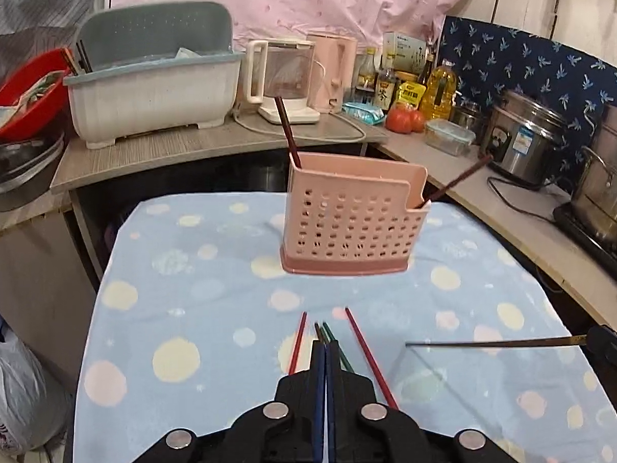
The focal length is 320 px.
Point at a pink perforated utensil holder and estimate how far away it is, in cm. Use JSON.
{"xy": [353, 222], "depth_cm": 37.8}
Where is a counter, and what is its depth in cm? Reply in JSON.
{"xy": [203, 140], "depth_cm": 58.0}
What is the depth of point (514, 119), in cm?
70.1
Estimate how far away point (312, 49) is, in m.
0.653
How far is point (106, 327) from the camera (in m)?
0.283
